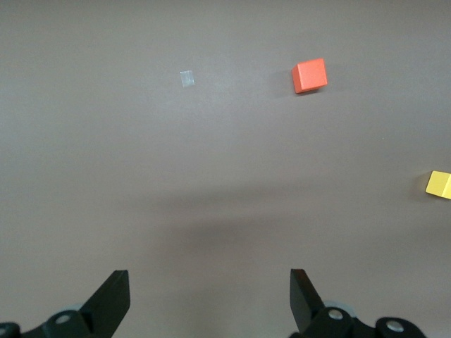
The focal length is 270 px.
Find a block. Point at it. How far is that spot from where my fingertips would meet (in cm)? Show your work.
Where the fingertips would meet: pixel (210, 275), depth ~ 16.4 cm
Block: pixel (309, 74), depth ~ 50.2 cm
Forward = object depth - fingertip depth = 50.2 - 16.4 = 33.8 cm
Right of the fingertips ~ 16.0 cm
Down from the fingertips ~ -24.3 cm
Straight-line distance = sqrt(forward**2 + right**2 + down**2) = sqrt(33.8**2 + 16.0**2 + (-24.3)**2) = 44.6 cm
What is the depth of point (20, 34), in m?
0.527
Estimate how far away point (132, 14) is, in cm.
52.3
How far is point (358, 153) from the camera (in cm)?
56.7
